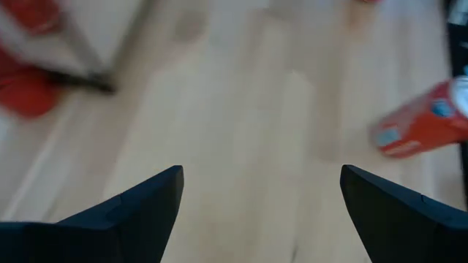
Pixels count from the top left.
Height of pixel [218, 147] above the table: 0.0 centimetres
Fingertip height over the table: 19.3 centimetres
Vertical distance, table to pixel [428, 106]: 9.6 centimetres
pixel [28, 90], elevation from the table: 4.8 centimetres
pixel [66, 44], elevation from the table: 4.6 centimetres
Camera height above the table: 30.1 centimetres
